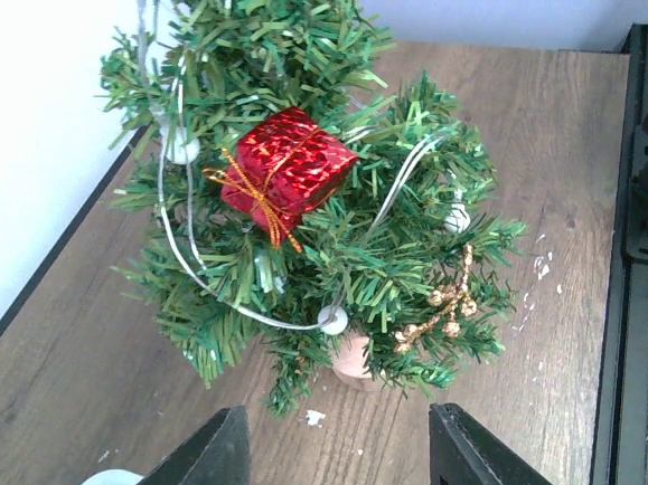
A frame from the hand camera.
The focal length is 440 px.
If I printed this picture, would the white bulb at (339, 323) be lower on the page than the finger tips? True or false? False
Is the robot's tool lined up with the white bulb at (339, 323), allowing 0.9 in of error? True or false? False
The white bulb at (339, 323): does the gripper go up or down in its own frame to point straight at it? down
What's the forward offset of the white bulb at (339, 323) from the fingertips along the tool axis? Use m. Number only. 0.119
